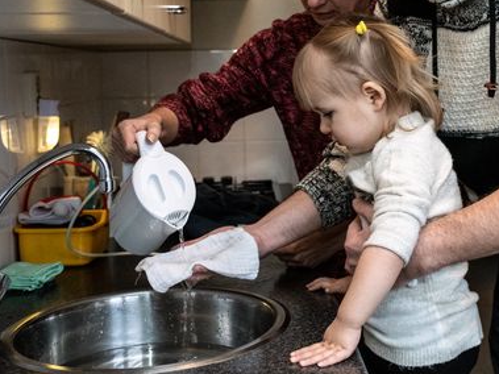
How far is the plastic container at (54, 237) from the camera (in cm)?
158.4
